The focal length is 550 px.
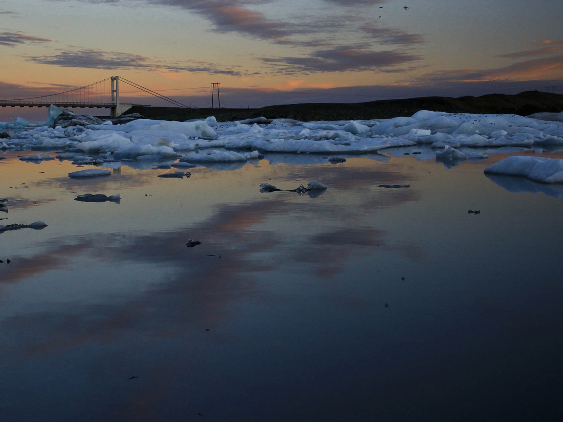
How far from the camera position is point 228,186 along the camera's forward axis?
8.00 meters

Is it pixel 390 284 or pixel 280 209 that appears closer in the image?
pixel 390 284

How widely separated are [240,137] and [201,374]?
16.4m

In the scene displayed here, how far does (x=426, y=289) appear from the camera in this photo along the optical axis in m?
3.20

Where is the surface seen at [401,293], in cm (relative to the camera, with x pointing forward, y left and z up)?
(313, -68, -47)

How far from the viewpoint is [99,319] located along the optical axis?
2691 mm

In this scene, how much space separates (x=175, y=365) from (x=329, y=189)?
17.5 feet

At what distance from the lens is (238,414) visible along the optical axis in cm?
187

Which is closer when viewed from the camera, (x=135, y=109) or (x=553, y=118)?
(x=553, y=118)

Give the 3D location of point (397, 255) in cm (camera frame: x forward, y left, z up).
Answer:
(398, -83, -32)

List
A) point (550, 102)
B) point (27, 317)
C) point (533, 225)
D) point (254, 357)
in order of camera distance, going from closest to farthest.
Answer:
1. point (254, 357)
2. point (27, 317)
3. point (533, 225)
4. point (550, 102)

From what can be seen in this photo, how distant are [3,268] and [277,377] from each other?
2416 mm

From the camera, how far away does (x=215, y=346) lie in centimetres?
239

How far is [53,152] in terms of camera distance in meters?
17.1

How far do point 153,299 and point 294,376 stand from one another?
1171 millimetres

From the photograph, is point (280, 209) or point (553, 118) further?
point (553, 118)

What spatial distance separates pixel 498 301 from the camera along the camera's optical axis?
3007mm

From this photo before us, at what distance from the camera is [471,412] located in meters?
1.91

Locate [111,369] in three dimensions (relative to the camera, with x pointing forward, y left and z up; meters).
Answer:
(2.18, 0.69, -0.64)

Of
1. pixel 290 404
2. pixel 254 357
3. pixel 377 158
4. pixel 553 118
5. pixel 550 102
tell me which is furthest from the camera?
pixel 550 102

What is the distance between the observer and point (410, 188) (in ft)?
24.9

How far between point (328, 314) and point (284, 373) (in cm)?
70

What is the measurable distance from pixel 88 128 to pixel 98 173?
22368 millimetres
